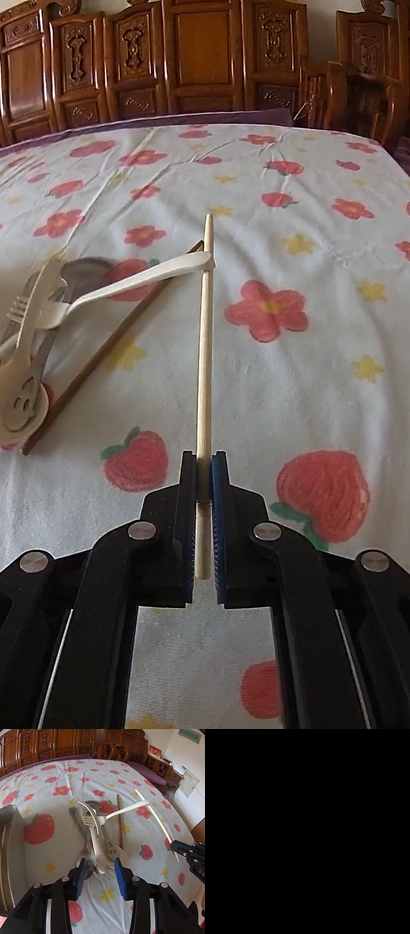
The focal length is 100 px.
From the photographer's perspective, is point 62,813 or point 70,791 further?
point 70,791

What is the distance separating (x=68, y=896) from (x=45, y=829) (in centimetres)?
15.5

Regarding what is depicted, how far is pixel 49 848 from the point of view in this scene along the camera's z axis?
156 millimetres

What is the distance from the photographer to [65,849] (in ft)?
0.528

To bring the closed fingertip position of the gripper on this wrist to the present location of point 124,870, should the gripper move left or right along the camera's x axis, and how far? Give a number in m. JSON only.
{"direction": "right", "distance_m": 0.025}

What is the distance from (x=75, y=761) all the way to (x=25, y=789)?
1.062 ft

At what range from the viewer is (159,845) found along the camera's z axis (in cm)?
20.5

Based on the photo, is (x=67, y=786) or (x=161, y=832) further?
(x=67, y=786)

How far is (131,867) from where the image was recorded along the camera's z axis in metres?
0.165

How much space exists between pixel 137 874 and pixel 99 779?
32.4cm

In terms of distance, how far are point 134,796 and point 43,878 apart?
32.8cm

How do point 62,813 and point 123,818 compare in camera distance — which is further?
point 123,818

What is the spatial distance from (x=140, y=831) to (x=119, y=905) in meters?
0.165

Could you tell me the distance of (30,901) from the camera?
0.042 meters

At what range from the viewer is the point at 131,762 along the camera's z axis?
963 millimetres

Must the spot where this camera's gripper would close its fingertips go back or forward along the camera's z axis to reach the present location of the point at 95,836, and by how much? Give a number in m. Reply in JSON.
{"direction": "forward", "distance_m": 0.035}

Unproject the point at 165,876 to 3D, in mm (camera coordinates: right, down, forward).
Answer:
(140, 97, 163)

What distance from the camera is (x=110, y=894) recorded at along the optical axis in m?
0.133

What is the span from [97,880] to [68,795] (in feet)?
0.727

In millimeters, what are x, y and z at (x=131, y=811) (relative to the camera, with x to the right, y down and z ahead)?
(77, -53, 249)

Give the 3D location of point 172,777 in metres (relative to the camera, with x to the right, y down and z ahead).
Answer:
(1.023, -0.812, 0.977)

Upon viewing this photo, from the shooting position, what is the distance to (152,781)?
784mm

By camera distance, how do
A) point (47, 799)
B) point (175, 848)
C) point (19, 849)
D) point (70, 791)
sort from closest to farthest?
point (19, 849) < point (175, 848) < point (47, 799) < point (70, 791)

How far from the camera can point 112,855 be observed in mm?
162

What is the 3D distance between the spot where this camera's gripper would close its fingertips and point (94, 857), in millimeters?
37

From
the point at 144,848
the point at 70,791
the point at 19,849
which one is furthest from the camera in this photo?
the point at 70,791

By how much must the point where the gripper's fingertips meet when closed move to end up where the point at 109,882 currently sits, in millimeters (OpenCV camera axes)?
(14, 42, 15)
